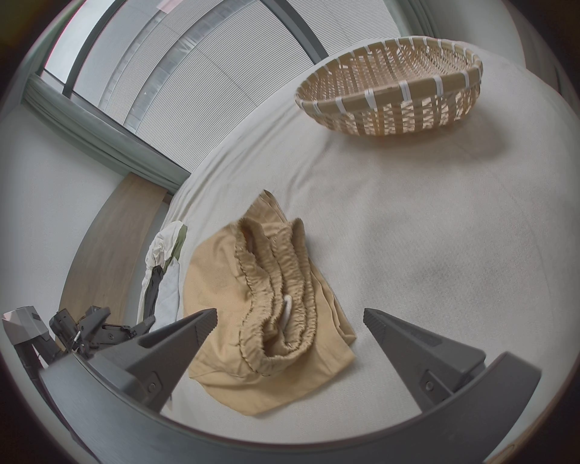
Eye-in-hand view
(1) Seen from the camera, which is farther off, pixel (240,236) or pixel (421,241)?
Solution: pixel (240,236)
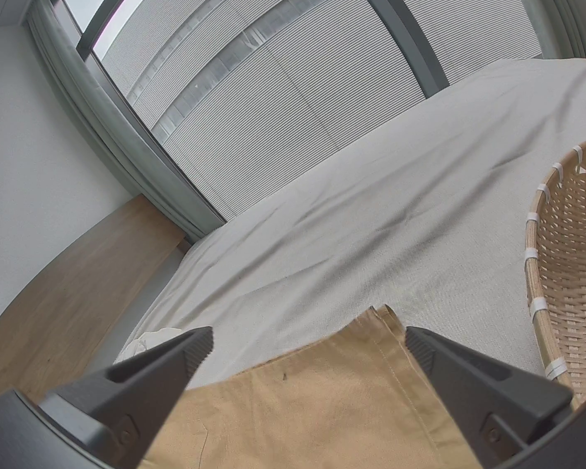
(2) Seen from the camera, which is farther off, pixel (360,52) or pixel (370,196)?
Solution: pixel (360,52)
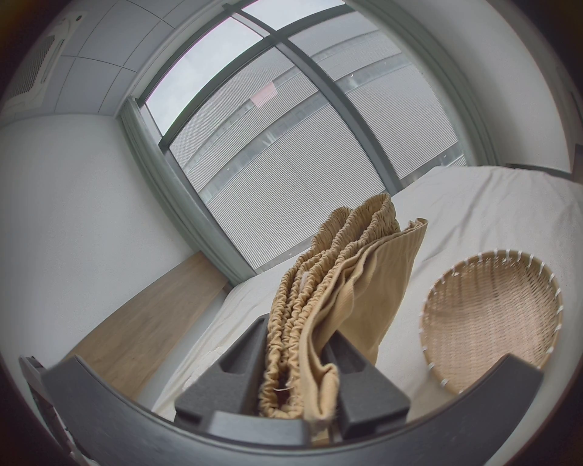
(3) Seen from the camera, which is farther off, pixel (200,122) or pixel (419,180)?
Solution: pixel (200,122)
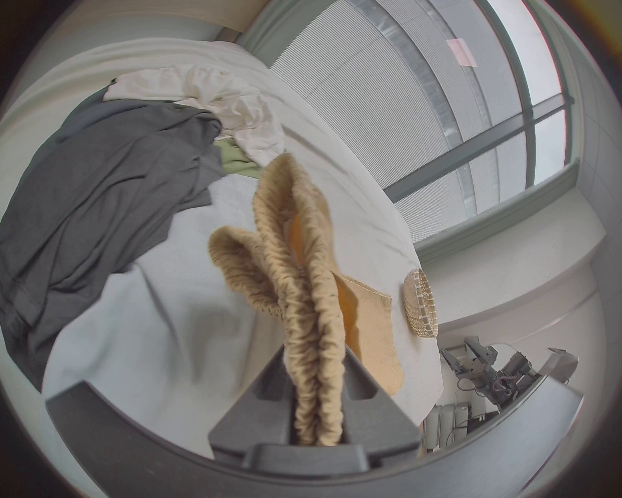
(4) Seen from the camera, which is farther off, pixel (313,149) or pixel (335,127)?
Solution: pixel (335,127)
